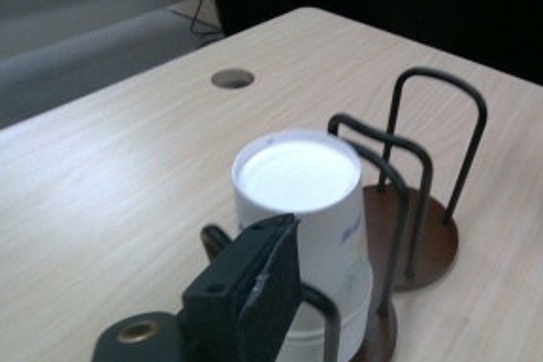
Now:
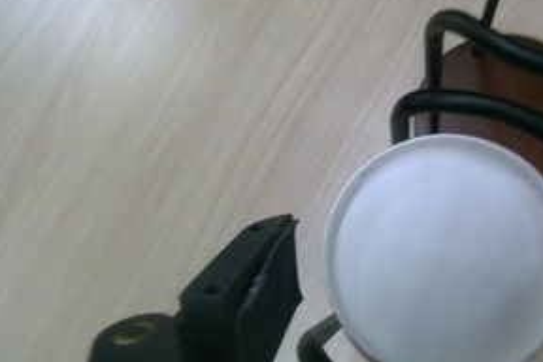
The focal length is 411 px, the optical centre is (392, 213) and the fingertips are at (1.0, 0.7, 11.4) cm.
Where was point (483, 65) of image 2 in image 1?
[383, 199]
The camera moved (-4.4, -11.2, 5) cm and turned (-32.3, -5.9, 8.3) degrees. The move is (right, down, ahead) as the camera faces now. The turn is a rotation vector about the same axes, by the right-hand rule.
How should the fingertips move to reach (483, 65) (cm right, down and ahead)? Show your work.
Same point in image 1: (383, 199)
Lens distortion: small
Corrected for the turn = (383, 199) rotated by (32.3, 5.9, -8.3) degrees = (407, -68)
Shift in y = -68 - 65 = -133 px
Pixels from centre = -68 - 213 = -281 px
Depth = (focal length * move down - pixels from centre * move ahead) / shift = (411 * (-11.2) - (-281) * 5) / (-133) = (-4603.2 - (-1405)) / (-133) = -3198.2 / (-133) = 24.0 cm
Right of the camera = (x - centre x) * depth / focal length = (483 - 392) * 24.0 / 411 = 5.3 cm
Down from the camera = (y - centre y) * depth / focal length = (65 - 213) * 24.0 / 411 = -8.6 cm
Offset = (right, down, depth) - fingertips = (5.3, -8.6, 24.0) - (1.0, 0.7, 11.4) = (4.3, -9.3, 12.6) cm
Between the fingers? no
